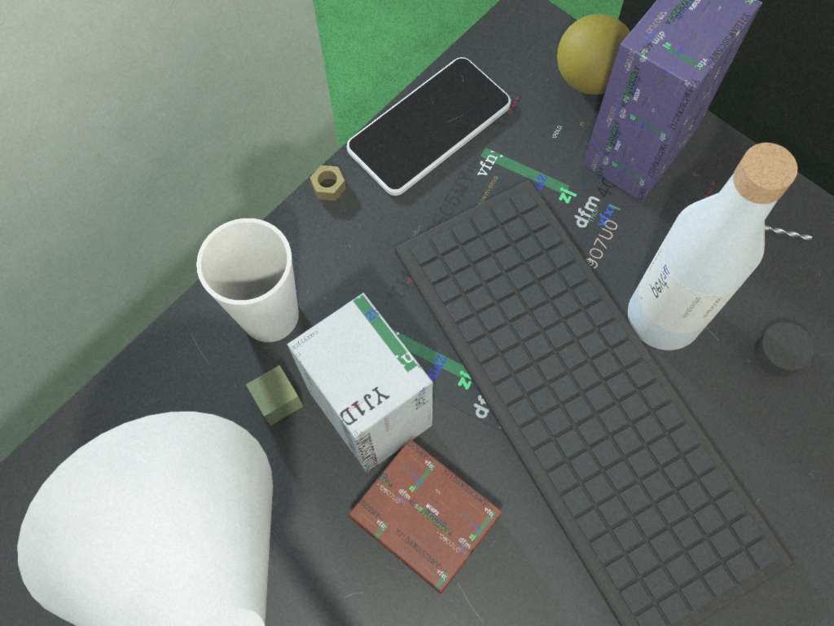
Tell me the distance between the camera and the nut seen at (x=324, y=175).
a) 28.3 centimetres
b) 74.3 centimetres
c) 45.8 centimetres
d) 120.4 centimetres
b

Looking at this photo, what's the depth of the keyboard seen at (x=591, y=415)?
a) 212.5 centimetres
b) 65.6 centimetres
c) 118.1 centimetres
b

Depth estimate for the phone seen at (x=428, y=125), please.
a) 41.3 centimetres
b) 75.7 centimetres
b

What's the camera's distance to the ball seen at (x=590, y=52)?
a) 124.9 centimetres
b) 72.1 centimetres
b

